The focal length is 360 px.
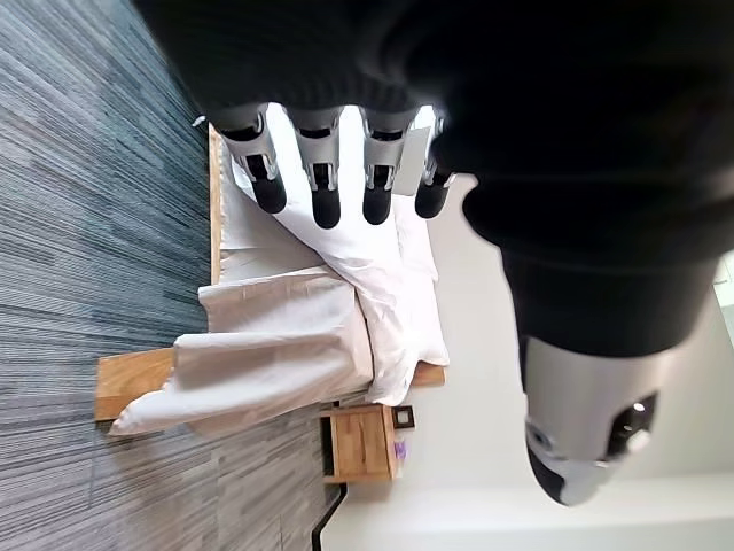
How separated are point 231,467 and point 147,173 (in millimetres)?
877

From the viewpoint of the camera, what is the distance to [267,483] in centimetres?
131.9

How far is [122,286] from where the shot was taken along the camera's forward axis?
0.81m

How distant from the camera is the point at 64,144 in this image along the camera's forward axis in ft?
2.36

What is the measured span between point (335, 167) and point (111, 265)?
33.36 inches

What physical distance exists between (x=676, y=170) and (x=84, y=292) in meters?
0.91

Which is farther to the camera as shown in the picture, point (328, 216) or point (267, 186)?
point (328, 216)

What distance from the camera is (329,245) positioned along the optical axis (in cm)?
65.2

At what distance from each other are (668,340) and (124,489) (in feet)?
3.15

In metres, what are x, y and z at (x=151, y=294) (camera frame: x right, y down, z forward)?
(-0.552, -0.004, 0.894)

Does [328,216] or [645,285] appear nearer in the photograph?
[645,285]

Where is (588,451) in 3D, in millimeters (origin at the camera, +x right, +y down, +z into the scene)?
(56, 40, 93)

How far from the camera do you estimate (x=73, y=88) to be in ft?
2.48

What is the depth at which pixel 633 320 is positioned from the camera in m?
0.07

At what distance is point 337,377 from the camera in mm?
652

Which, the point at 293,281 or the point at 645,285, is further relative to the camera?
the point at 293,281

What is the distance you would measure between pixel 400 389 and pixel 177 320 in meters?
0.63

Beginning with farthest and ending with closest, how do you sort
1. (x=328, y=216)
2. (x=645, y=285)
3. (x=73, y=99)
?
1. (x=73, y=99)
2. (x=328, y=216)
3. (x=645, y=285)

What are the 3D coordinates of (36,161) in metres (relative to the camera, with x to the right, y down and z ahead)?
(-0.623, -0.249, 0.657)

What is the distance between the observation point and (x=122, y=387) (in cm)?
69.4

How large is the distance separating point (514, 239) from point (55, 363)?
2.746 ft

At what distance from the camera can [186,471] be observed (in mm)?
918

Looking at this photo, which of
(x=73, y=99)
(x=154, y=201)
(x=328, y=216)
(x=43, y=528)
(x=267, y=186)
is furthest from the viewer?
(x=154, y=201)
